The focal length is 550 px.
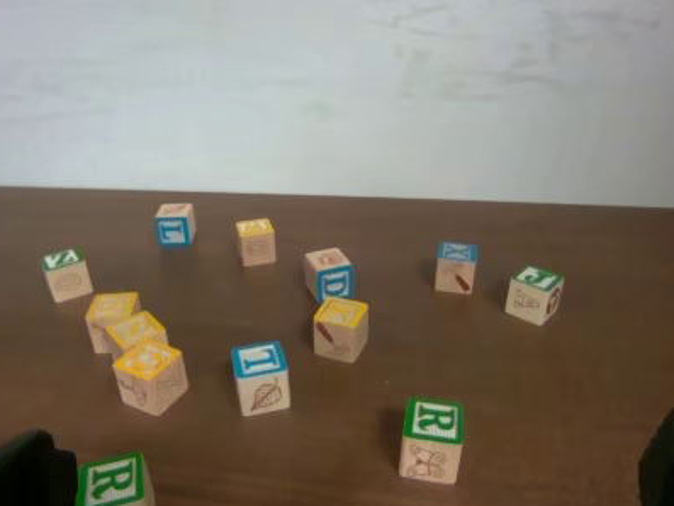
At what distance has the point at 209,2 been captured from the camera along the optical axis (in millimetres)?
543

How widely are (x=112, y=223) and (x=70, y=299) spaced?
14.5 cm

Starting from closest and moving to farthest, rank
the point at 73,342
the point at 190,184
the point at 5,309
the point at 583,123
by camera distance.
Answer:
the point at 73,342 → the point at 5,309 → the point at 583,123 → the point at 190,184

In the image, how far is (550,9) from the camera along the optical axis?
0.522 m

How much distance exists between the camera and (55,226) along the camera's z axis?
1.851 feet

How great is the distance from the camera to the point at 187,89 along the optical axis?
23.12 inches

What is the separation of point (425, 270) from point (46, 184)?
0.470m

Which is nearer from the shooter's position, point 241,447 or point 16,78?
point 241,447

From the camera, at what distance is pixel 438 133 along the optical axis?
587 mm

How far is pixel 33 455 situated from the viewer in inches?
3.32

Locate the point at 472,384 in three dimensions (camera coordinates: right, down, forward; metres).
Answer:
(0.088, 0.086, 0.358)

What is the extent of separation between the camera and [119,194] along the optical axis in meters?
0.641

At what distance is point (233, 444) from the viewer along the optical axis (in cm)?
31.4

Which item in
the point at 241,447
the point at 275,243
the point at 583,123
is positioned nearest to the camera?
the point at 241,447

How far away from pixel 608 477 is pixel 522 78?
15.53 inches

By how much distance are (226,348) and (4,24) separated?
17.54 inches

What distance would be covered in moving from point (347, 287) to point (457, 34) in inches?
11.12

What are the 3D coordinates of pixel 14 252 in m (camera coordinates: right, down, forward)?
(-0.307, -0.001, 0.516)

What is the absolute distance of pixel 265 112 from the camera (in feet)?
1.944

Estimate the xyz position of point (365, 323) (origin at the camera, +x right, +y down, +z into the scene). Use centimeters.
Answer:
(2.0, 4.9, 38.3)

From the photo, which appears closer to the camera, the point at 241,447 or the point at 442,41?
the point at 241,447

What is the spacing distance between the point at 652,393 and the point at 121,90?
0.565 meters

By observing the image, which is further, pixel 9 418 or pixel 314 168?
pixel 314 168
